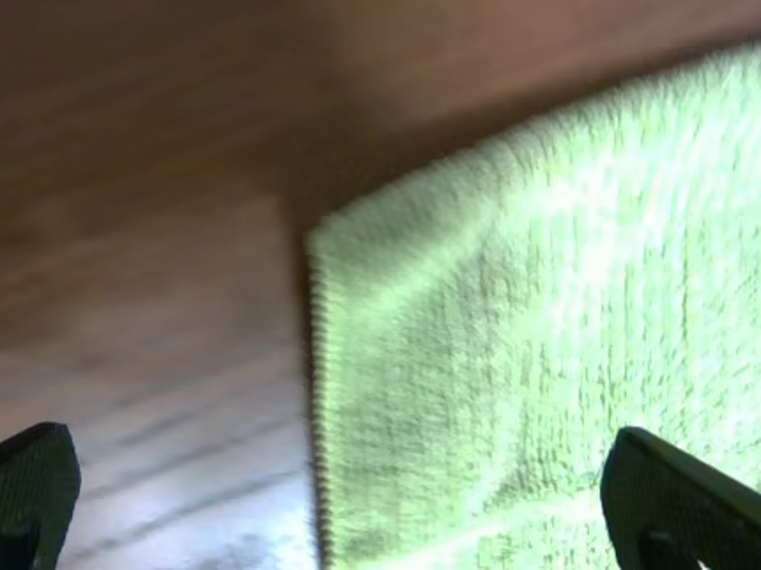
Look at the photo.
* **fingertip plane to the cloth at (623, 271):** 8.6 centimetres
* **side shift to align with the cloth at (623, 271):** Right by 9.0 centimetres
